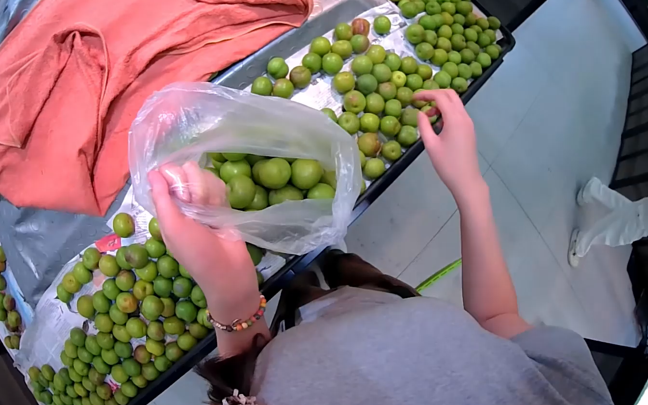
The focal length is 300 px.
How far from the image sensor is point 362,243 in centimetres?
148.0

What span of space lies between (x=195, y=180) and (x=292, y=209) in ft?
0.34

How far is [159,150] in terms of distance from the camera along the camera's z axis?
208 mm

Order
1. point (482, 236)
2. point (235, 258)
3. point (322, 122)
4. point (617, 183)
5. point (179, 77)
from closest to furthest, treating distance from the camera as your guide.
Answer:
1. point (235, 258)
2. point (322, 122)
3. point (482, 236)
4. point (179, 77)
5. point (617, 183)

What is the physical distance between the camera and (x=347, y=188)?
27.6 centimetres

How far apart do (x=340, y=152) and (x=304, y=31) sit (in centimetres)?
31.9

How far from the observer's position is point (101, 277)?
0.40 meters

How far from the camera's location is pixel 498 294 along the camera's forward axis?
322 mm

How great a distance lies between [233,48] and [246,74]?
0.05 m

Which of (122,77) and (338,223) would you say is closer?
(338,223)

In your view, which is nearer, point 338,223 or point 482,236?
point 338,223

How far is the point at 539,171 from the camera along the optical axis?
167.6cm

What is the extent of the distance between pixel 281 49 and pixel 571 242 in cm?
231.8

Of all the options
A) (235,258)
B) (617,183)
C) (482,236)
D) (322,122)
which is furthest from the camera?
(617,183)

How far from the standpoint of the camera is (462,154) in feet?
1.02

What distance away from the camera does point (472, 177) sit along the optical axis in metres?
0.31

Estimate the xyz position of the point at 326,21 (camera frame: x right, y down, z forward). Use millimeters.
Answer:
(1, -332, 475)

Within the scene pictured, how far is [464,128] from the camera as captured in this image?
0.31 metres

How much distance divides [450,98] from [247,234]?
0.27 metres

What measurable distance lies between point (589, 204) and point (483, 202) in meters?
2.18

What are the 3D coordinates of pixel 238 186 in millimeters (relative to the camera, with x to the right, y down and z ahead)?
(-93, -17, 315)

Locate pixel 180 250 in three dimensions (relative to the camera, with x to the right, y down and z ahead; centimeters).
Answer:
(-11.0, 3.8, 20.8)
